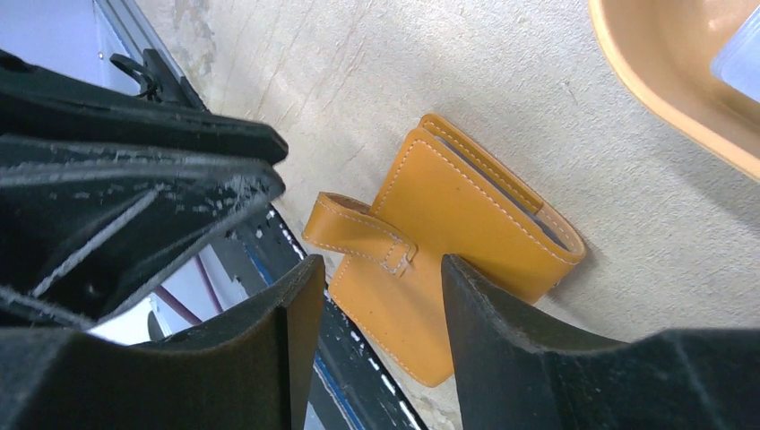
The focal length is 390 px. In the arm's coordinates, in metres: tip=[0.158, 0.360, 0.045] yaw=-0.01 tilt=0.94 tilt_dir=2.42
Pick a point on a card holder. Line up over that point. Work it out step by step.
Card holder: pixel (465, 215)
Going straight down, the gripper lands at: (401, 253)
Offset right in the picture ≈ 0.025 m
Offset up in the picture ≈ 0.020 m
Picture right, in the arm's axes = (cos(yaw), sin(yaw)) = (cos(-0.01), sin(-0.01)) = (1.000, -0.010)
Picture up, in the arm's axes = (-sin(yaw), cos(yaw)) = (0.010, 1.000)
Move = offset right × picture right + offset up × picture up = 0.025 × (1.000, -0.010) + 0.020 × (0.010, 1.000) = (0.025, 0.020) m
Goal = tip + move = (0.158, 0.360) + (0.025, 0.020) = (0.183, 0.380) m
Distance to move = √(0.025² + 0.020²) = 0.032 m
Lined up before the move (within 0.02 m)? 0.032 ≥ 0.02, so no
